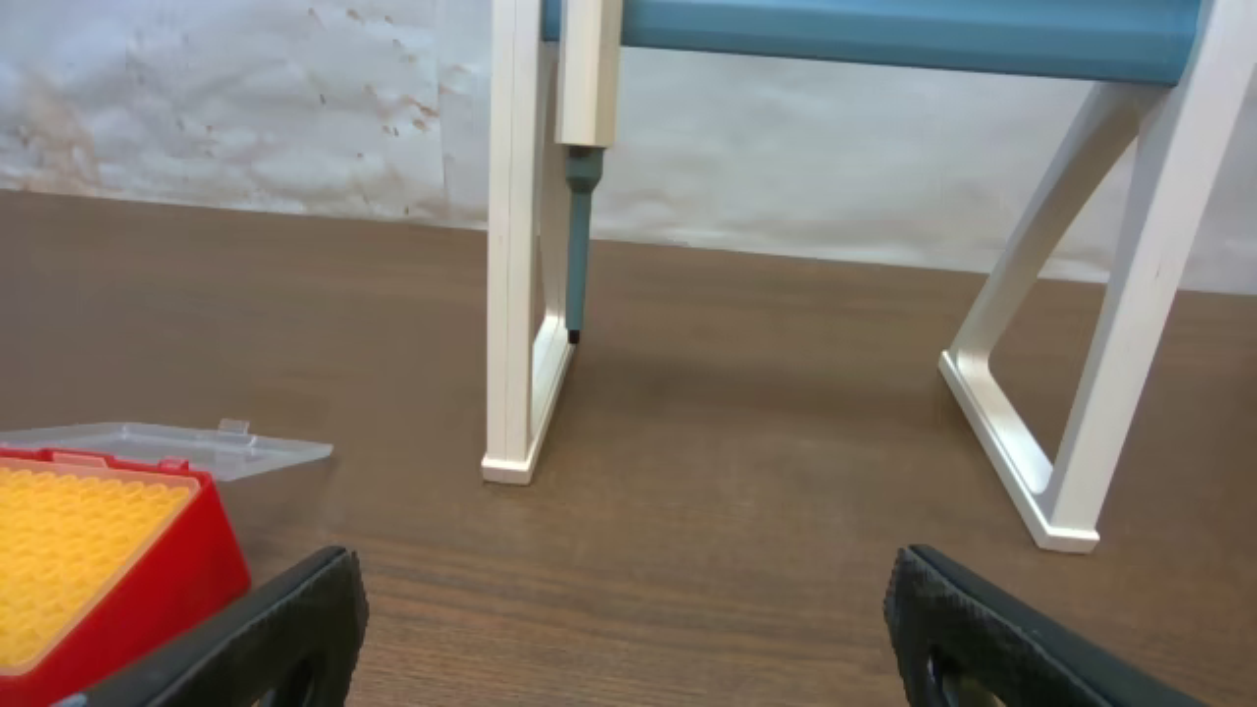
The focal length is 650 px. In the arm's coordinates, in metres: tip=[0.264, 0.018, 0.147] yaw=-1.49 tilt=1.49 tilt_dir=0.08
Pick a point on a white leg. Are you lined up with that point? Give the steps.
White leg: pixel (1057, 491)
Going straight down, the gripper lands: below the picture
Error right in the picture ≈ 0.210 m
Error up in the picture ≈ 0.159 m
Picture right, in the arm's axes = (cos(yaw), sin(yaw)) = (cos(-1.49), sin(-1.49)) = (0.081, -0.997)
Picture up, in the arm's axes = (-sin(yaw), cos(yaw)) = (0.997, 0.081)
Move = error right * picture right + error up * picture up = 0.210 * (0.081, -0.997) + 0.159 * (0.997, 0.081) = (0.176, -0.196) m
Goal = tip + move = (0.264, 0.018) + (0.176, -0.196) = (0.440, -0.178) m
Length of the move = sqrt(0.176^2 + (-0.196)^2) = 0.263 m
Lined up (within 0.02 m)? 0.263 >= 0.02, so no
